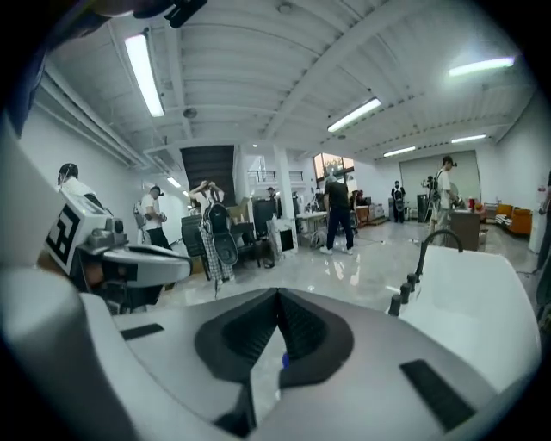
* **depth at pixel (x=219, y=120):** 2.0m
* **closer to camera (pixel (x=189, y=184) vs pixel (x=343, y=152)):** pixel (x=189, y=184)
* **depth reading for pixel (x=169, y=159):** 2.8m
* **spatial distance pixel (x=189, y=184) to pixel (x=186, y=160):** 0.7m
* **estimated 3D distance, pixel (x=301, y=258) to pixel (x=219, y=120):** 3.3m
